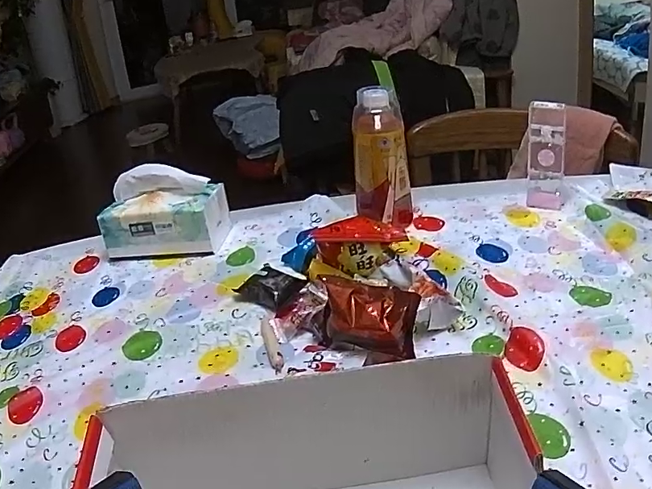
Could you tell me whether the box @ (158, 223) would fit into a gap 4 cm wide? No
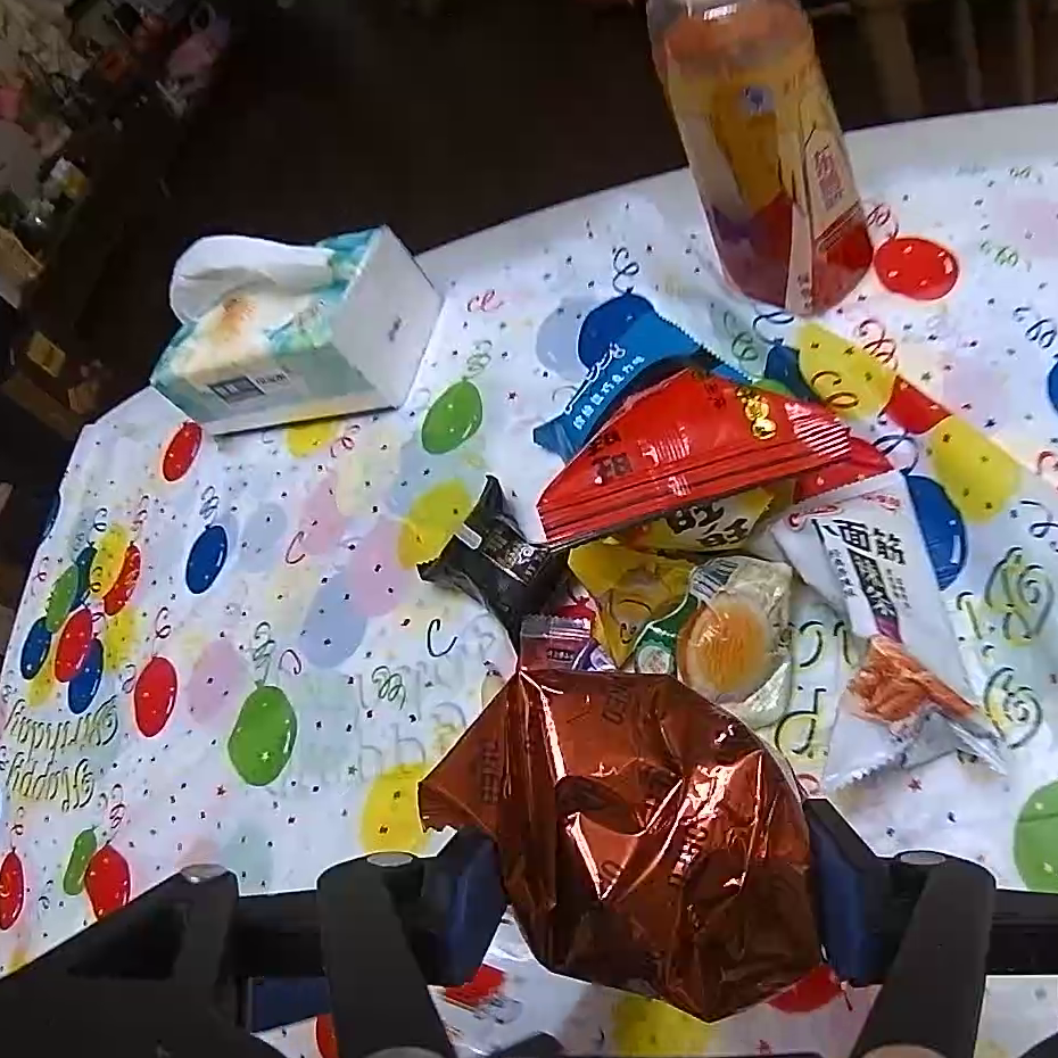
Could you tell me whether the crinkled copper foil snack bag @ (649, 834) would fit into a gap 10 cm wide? Yes
